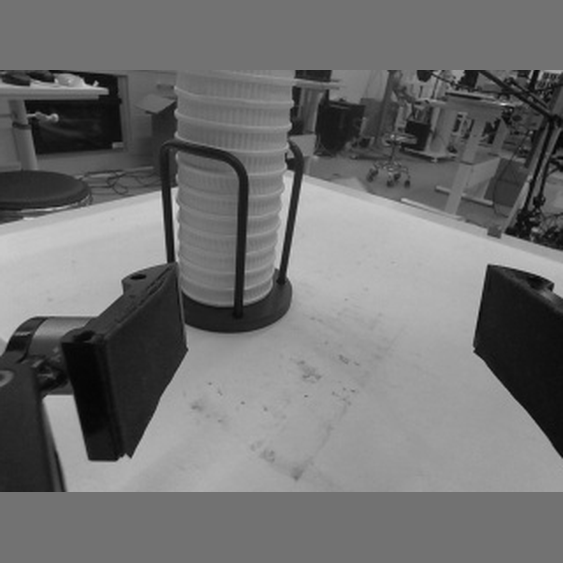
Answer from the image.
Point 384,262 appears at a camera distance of 42.4 cm.
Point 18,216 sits 99.3 cm from the camera.
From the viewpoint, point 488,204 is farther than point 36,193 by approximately 206.7 cm.
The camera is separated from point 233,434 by 20.9 cm.
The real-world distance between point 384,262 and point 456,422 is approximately 22.0 cm.
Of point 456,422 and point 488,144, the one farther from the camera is point 488,144.
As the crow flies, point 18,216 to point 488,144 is 334.6 cm.
